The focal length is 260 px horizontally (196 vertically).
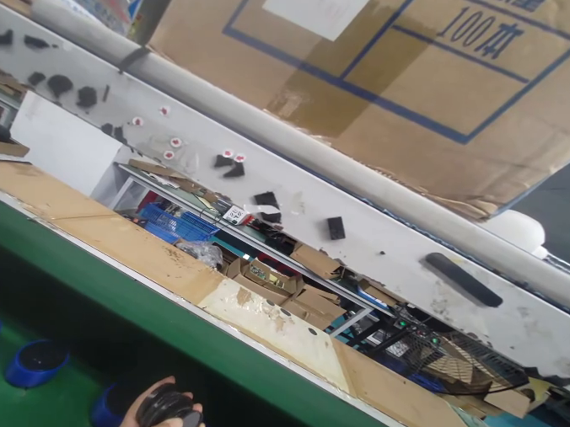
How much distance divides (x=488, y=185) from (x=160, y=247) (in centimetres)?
86.1

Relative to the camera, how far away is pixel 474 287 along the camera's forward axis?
0.15m

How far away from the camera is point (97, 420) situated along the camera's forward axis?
0.802 feet

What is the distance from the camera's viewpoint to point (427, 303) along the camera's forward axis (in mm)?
148

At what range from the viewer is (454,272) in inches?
5.75

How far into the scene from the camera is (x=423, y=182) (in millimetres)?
150

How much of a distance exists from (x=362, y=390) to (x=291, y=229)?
33.85 inches

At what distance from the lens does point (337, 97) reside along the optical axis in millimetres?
149

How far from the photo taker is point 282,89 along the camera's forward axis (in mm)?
151

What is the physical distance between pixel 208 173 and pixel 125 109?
6.4 cm

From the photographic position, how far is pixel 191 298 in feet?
2.07

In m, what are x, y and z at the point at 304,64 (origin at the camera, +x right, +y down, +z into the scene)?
(0.007, -0.096, 0.149)

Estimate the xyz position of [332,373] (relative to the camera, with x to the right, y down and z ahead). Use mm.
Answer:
(132, 578, 683)

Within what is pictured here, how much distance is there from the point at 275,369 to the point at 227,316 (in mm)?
196

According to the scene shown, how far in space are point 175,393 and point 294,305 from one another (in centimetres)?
187.6

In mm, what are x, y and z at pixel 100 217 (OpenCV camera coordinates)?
(-606, 12, 780)

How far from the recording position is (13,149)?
882 mm
